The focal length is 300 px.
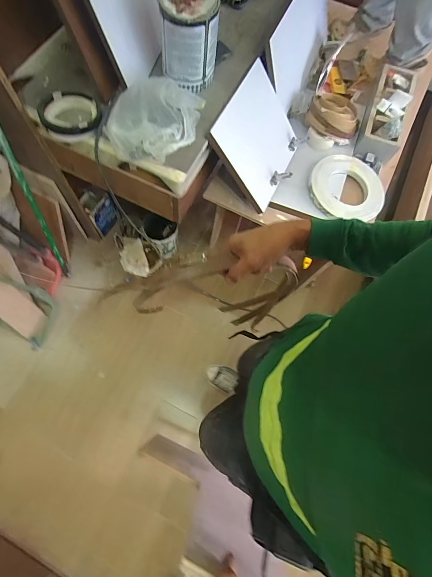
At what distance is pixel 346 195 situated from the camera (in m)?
1.111

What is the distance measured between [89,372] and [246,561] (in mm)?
1069

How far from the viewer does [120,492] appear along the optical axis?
122.0cm

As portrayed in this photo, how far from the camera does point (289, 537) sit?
439mm

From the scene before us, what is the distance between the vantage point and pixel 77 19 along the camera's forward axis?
0.669 meters

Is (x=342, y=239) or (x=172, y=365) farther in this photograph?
(x=172, y=365)

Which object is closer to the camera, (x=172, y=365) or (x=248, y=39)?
(x=248, y=39)

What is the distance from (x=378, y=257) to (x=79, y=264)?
4.698 feet

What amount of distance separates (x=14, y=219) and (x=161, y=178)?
34.10 inches

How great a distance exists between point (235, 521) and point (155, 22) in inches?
52.84

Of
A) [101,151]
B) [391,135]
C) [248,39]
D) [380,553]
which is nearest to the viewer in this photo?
[380,553]

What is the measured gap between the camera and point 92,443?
4.223ft

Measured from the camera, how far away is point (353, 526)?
0.774 ft

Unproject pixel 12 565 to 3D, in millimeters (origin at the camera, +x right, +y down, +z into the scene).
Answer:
(-752, 1015, 1033)

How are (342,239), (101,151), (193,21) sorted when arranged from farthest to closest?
(101,151)
(193,21)
(342,239)

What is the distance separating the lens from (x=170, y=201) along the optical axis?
0.928 metres

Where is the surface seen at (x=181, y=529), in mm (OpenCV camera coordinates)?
(-146, 942, 1162)

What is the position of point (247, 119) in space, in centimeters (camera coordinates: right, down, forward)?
(10.2, -59.2, 104.8)

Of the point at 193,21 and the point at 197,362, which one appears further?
the point at 197,362

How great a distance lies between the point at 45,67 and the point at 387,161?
3.925ft

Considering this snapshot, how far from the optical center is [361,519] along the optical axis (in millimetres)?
231

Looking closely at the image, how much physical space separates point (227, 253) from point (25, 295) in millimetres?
1163

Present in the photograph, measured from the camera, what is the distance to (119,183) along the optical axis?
0.932m
